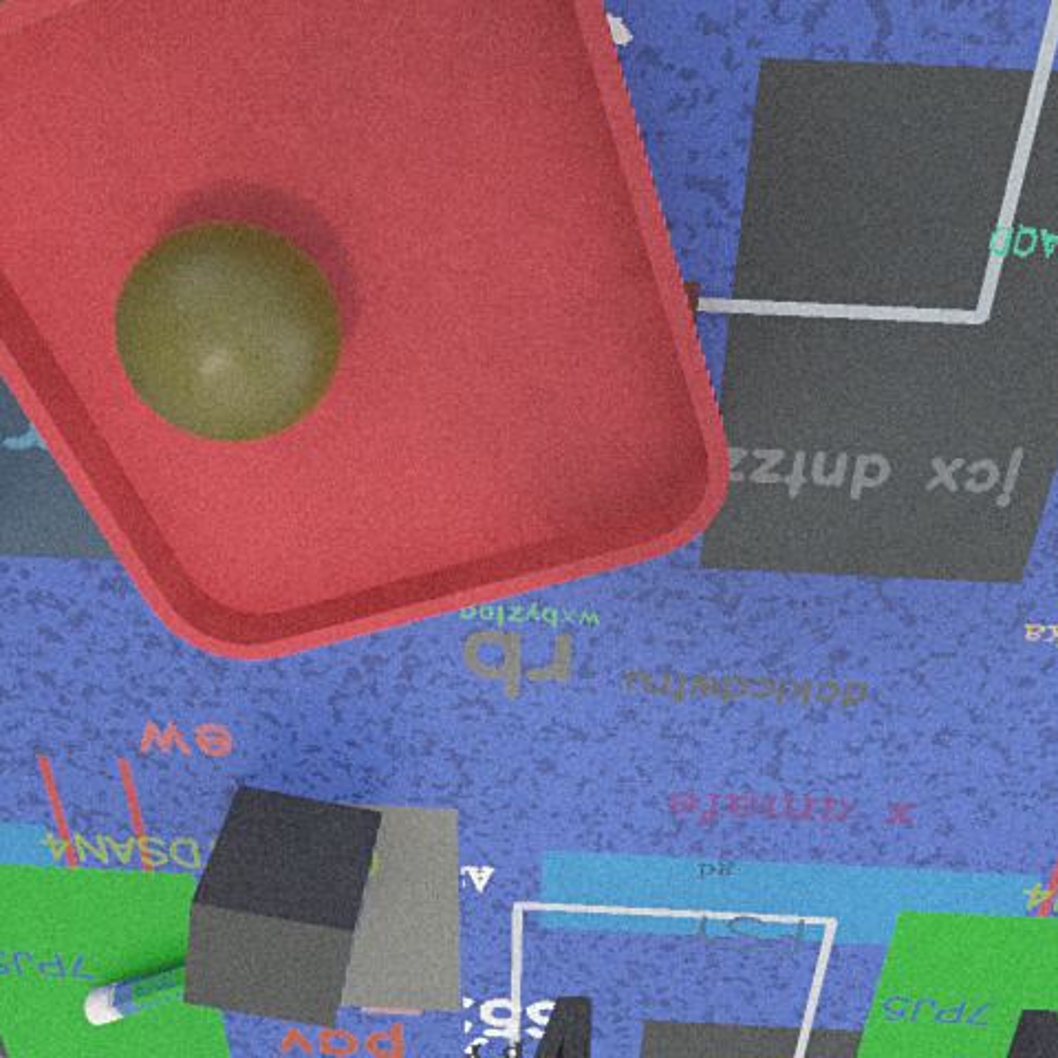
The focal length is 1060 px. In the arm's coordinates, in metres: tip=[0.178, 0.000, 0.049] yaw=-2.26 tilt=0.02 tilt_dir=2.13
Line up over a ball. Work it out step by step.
Ball: pixel (228, 331)
Going straight down, the gripper lands at: (708, 520)
Error right in the picture ≈ -0.088 m
Error up in the picture ≈ 0.056 m
Picture right, in the arm's axes = (cos(yaw), sin(yaw)) = (cos(-2.26), sin(-2.26)) = (-0.636, -0.772)
Picture up, in the arm's axes = (-sin(yaw), cos(yaw)) = (0.772, -0.636)
Move = error right × picture right + error up × picture up = -0.088 × (-0.636, -0.772) + 0.056 × (0.772, -0.636) = (0.099, 0.032) m
Target = tip + move = (0.178, 0.000) + (0.099, 0.032) = (0.277, 0.032) m
Distance to move = √(0.099² + 0.032²) = 0.104 m
Already lined up (within 0.02 m)? 0.104 ≥ 0.02, so no
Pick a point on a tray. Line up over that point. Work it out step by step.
Tray: pixel (428, 250)
Going straight down, the gripper lands at: (708, 520)
Error right in the picture ≈ -0.060 m
Error up in the picture ≈ 0.060 m
Picture right, in the arm's axes = (cos(yaw), sin(yaw)) = (cos(-2.26), sin(-2.26)) = (-0.636, -0.772)
Picture up, in the arm's axes = (-sin(yaw), cos(yaw)) = (0.772, -0.636)
Move = error right × picture right + error up × picture up = -0.060 × (-0.636, -0.772) + 0.060 × (0.772, -0.636) = (0.084, 0.008) m
Target = tip + move = (0.178, 0.000) + (0.084, 0.008) = (0.262, 0.008) m
Distance to move = √(0.084² + 0.008²) = 0.084 m
Already lined up (within 0.02 m)? 0.084 ≥ 0.02, so no
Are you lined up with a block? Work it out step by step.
Block: pixel (281, 907)
Going straight down, the gripper lands at: (708, 520)
Error right in the picture ≈ -0.098 m
Error up in the picture ≈ -0.090 m
Picture right, in the arm's axes = (cos(yaw), sin(yaw)) = (cos(-2.26), sin(-2.26)) = (-0.636, -0.772)
Picture up, in the arm's axes = (-sin(yaw), cos(yaw)) = (0.772, -0.636)
Move = error right × picture right + error up × picture up = -0.098 × (-0.636, -0.772) + (-0.090) × (0.772, -0.636) = (-0.007, 0.133) m
Target = tip + move = (0.178, 0.000) + (-0.007, 0.133) = (0.171, 0.133) m
Distance to move = √((-0.007)² + 0.133²) = 0.133 m
Lined up (within 0.02 m)? 0.133 ≥ 0.02, so no
